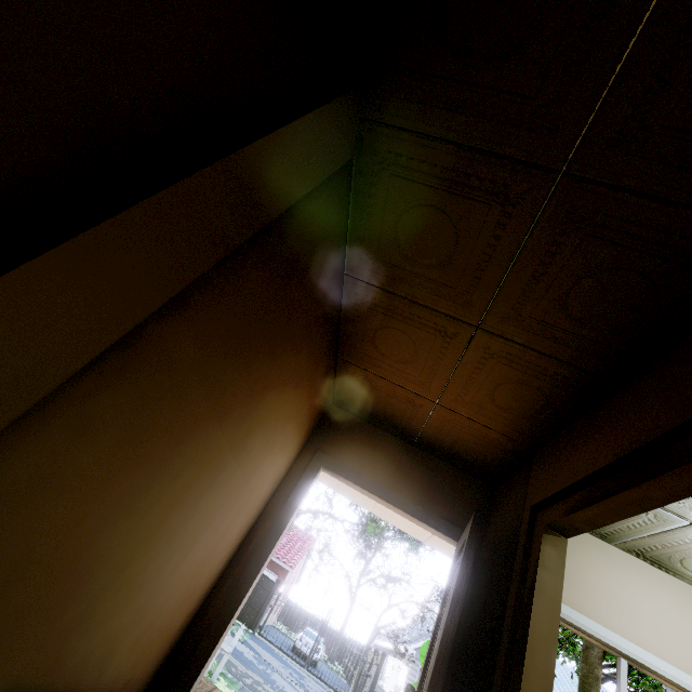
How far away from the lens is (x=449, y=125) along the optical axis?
1575mm

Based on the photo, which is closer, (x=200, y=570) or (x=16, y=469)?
(x=16, y=469)

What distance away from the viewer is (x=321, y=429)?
3.78 metres

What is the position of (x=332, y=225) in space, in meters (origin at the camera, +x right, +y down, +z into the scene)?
(-0.08, -0.70, 2.02)

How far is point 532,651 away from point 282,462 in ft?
6.88

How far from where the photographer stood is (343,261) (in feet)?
7.91

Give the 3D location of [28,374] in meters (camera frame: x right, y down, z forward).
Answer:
(-0.72, 0.06, 0.78)

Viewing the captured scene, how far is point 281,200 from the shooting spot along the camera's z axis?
1378 mm

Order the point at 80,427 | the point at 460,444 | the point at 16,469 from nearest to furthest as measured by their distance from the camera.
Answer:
the point at 16,469
the point at 80,427
the point at 460,444

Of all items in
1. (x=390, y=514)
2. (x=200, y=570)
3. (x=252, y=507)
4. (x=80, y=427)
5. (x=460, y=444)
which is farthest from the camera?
(x=390, y=514)

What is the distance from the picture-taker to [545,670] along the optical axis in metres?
1.79

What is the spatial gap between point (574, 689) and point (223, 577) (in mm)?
39046

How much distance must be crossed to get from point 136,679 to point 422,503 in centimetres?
245

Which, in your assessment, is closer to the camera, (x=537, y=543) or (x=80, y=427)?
(x=80, y=427)

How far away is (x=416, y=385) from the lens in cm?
301

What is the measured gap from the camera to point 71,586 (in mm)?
1279

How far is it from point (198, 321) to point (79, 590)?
113 cm

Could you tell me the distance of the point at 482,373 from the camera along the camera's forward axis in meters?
2.53

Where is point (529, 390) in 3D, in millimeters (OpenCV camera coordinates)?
(1288, 315, 2432)

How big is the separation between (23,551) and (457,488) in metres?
3.33

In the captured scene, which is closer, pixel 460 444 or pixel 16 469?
pixel 16 469

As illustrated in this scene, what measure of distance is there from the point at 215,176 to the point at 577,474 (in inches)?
94.5

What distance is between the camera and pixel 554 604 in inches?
77.7
